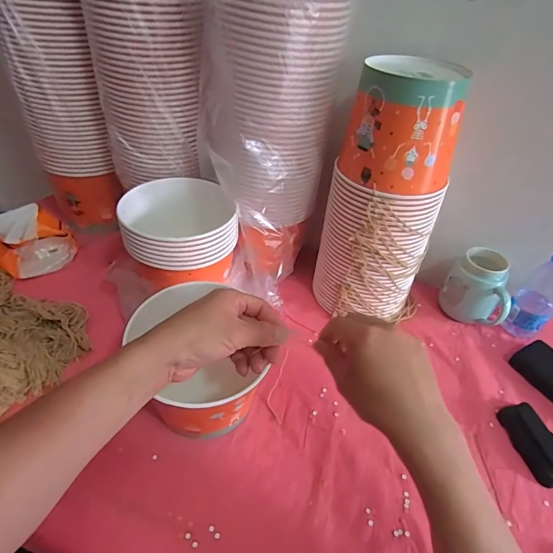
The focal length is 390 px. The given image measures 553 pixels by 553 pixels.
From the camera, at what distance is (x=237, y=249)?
60.0 centimetres

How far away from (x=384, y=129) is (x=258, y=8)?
7.43 inches

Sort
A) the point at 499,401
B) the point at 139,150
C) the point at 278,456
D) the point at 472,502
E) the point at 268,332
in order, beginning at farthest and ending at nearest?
the point at 139,150
the point at 499,401
the point at 278,456
the point at 268,332
the point at 472,502

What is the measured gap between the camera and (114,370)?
0.330m

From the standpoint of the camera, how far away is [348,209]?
1.801 ft

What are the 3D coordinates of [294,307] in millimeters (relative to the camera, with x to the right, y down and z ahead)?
(32, 55, 670)

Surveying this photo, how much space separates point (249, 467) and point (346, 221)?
0.351 metres

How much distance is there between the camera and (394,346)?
1.090 ft

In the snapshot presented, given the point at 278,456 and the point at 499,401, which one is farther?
the point at 499,401

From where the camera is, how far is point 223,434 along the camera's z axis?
1.621 ft

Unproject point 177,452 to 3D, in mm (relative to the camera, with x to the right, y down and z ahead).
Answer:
(-122, 217, 475)

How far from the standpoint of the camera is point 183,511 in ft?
1.395

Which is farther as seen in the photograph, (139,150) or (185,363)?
(139,150)

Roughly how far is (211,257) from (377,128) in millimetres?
275

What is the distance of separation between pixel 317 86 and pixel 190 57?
0.192 metres

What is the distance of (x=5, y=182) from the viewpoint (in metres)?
1.124

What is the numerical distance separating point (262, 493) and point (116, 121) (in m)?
0.551

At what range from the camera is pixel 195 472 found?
0.458 metres

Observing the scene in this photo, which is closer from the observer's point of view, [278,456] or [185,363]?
[185,363]

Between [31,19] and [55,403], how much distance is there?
1.763ft

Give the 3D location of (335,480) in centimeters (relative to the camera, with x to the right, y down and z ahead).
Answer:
(7.1, 24.6, 45.7)

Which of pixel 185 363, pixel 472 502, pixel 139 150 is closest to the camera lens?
pixel 472 502

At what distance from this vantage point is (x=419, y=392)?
314 mm
